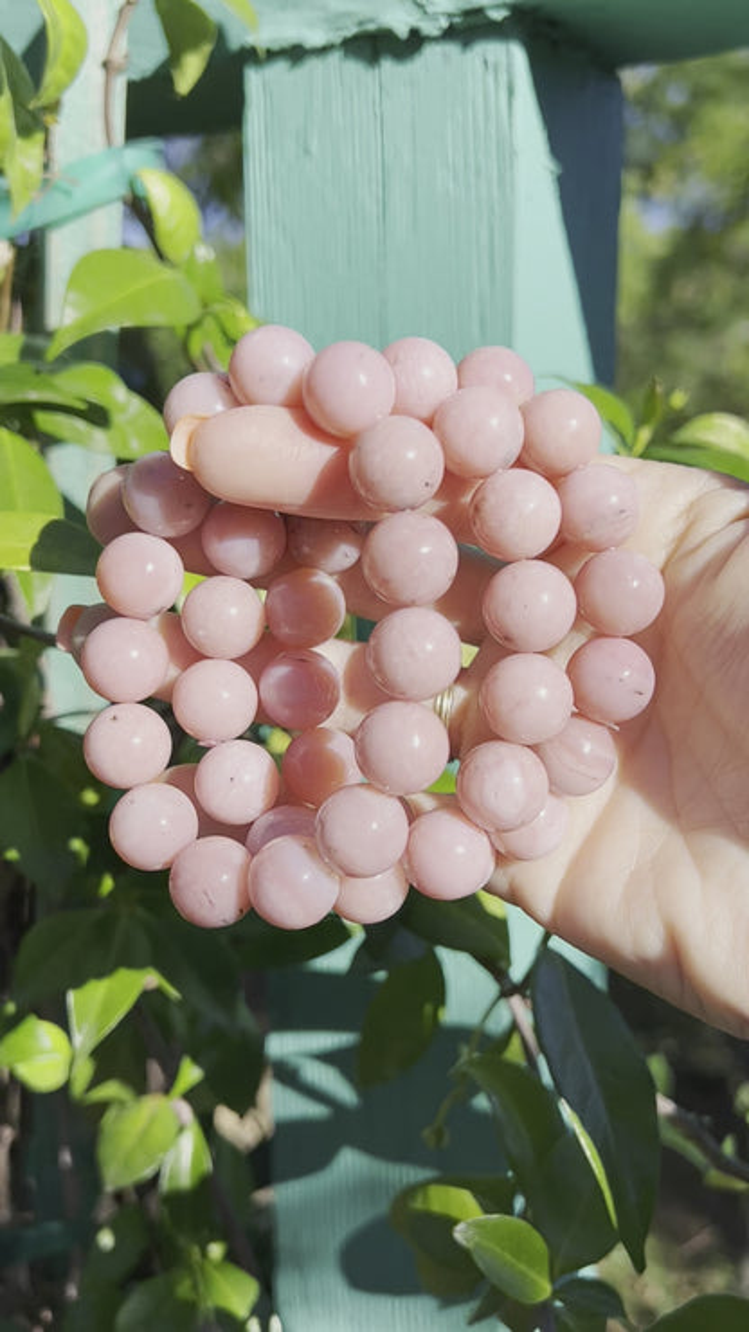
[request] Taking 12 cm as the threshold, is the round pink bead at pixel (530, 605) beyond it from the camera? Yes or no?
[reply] yes
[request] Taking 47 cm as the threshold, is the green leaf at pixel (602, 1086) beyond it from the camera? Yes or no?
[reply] no
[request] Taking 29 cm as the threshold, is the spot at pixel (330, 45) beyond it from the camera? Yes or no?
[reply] yes
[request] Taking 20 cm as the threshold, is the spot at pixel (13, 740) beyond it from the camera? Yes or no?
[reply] yes
